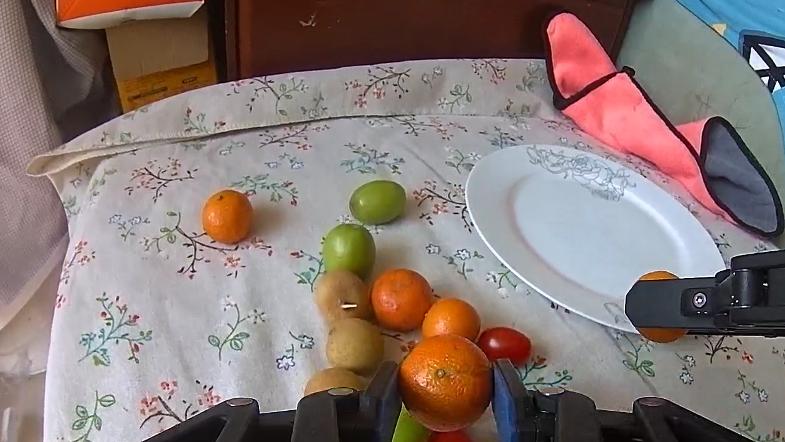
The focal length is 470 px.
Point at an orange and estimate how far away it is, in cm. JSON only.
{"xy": [444, 378], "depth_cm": 13.3}
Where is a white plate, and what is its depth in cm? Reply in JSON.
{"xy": [572, 221], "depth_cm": 33.8}
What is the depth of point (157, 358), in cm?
20.3
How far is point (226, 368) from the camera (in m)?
0.209
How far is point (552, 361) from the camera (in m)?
0.244
